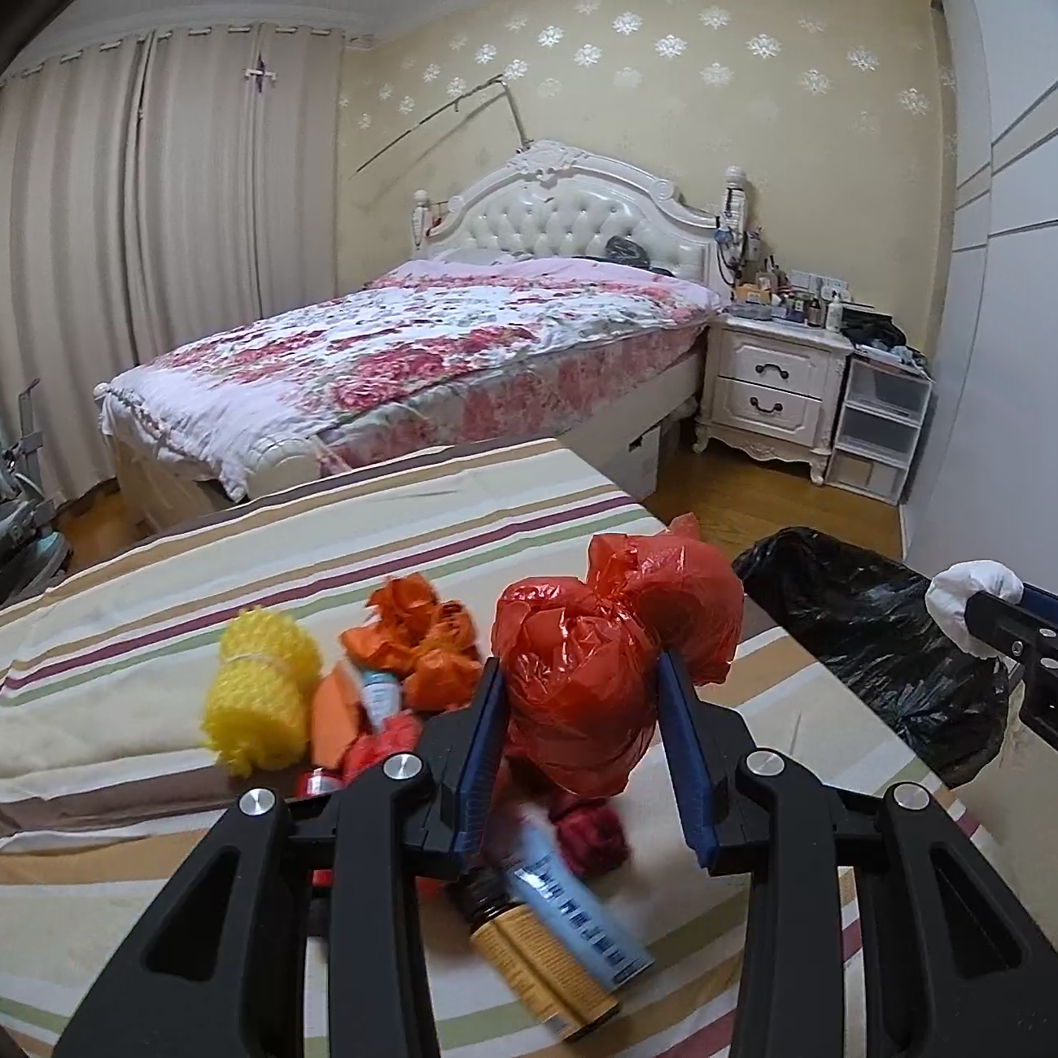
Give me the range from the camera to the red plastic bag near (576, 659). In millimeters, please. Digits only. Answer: 104
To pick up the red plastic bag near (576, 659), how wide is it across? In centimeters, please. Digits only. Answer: 3.1
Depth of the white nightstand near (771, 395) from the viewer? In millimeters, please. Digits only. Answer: 1680
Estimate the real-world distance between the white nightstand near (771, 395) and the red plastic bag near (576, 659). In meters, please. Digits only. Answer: 1.816
